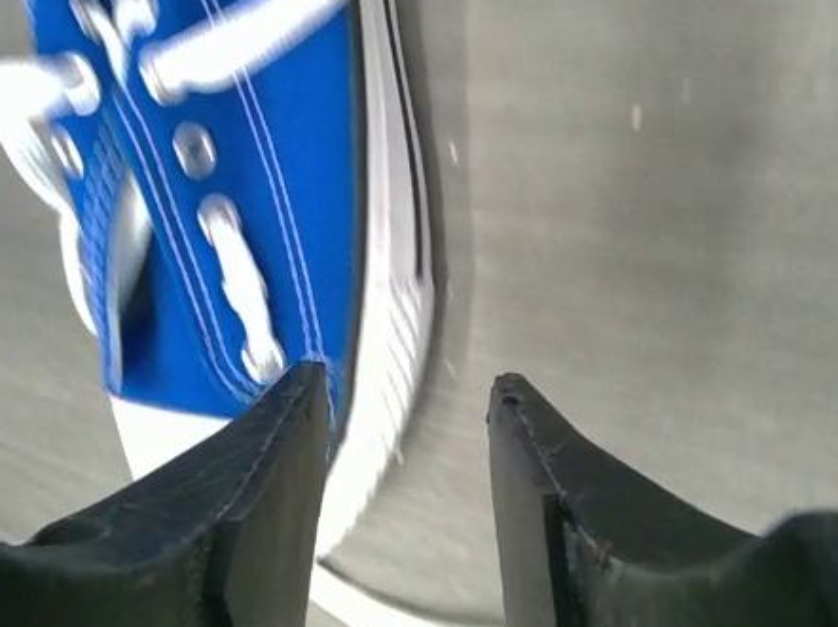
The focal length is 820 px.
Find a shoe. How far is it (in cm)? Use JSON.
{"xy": [201, 118], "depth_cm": 18.1}
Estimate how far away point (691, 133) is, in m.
0.17
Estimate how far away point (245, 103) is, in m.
0.18
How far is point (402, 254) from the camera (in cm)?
19.3
